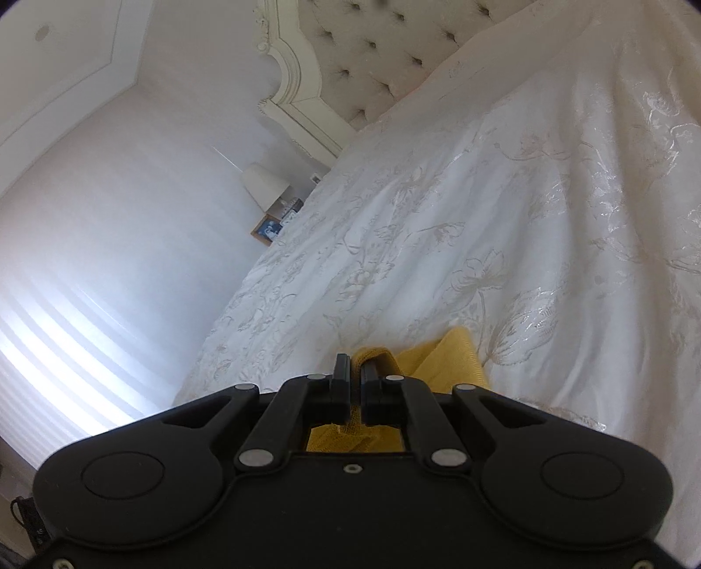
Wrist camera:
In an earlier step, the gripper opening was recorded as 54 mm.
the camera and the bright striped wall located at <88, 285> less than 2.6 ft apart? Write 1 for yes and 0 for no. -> 0
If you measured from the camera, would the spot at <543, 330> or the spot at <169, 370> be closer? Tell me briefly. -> It looks like the spot at <543, 330> is nearer.
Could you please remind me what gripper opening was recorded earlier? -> It was 54 mm.
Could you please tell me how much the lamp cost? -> I'm sorry, but the photo can't show the lamp's price.
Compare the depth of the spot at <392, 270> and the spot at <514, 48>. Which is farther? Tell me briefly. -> The spot at <514, 48>, I'd say.
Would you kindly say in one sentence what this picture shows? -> It shows a black gripper and some yellow fabric beside a bed with a white patterned cover, in a tilted view of a bedroom.
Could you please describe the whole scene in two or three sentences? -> The tilted view shows a bedroom with a bed covered in a shiny white, floral-patterned spread and a tufted headboard in an ornate cream frame. A black gripper in the foreground is at a piece of yellow fabric by the bed. Behind the bed, a lamp and a picture frame stand near a pale wall with bands of light on it.
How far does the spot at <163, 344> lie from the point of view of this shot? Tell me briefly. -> Roughly 4.3 ft from the viewpoint.
